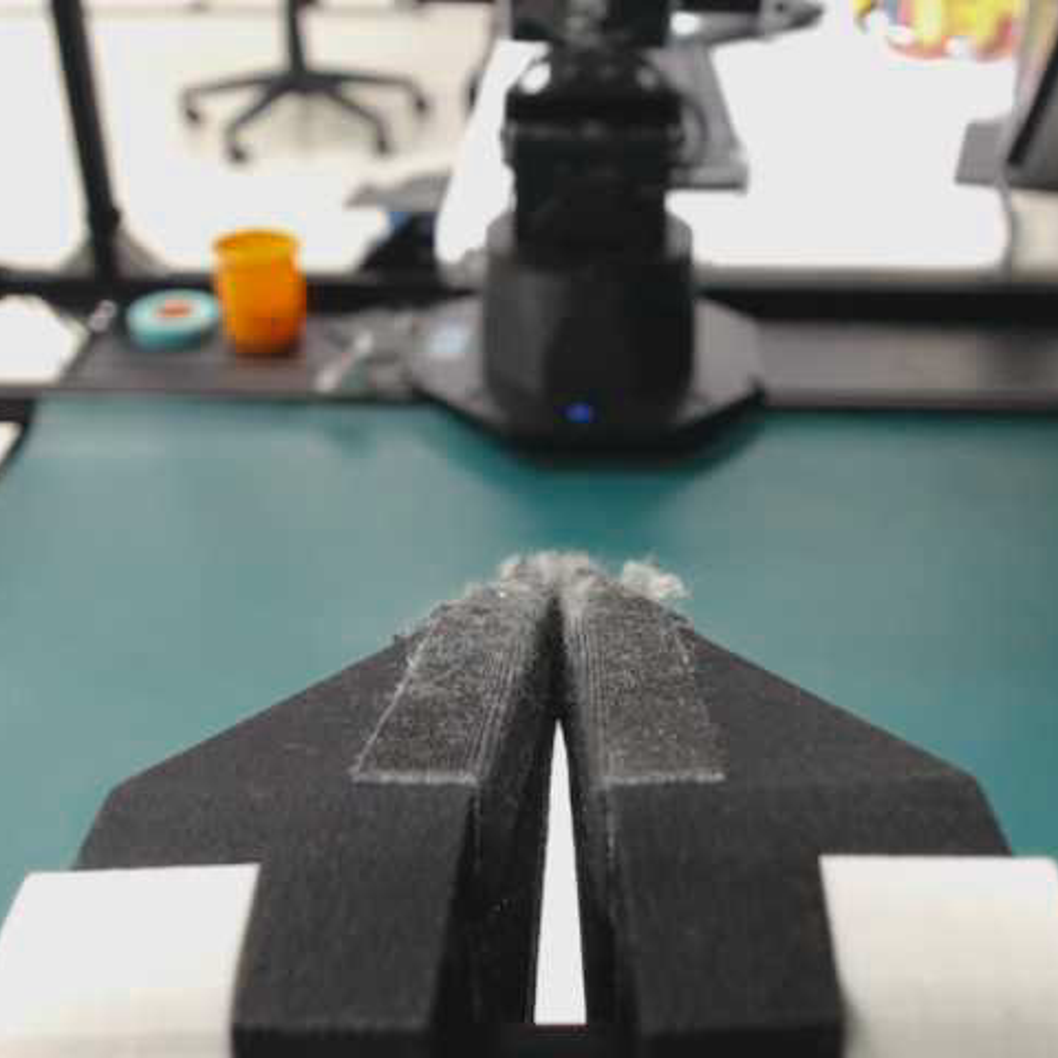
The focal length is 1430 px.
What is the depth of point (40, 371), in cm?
90.3
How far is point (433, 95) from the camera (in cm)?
295.2
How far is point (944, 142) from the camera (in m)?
1.375
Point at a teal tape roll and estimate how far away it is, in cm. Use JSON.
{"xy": [173, 320], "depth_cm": 94.8}
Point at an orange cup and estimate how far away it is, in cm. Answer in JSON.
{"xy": [261, 289], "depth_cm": 91.3}
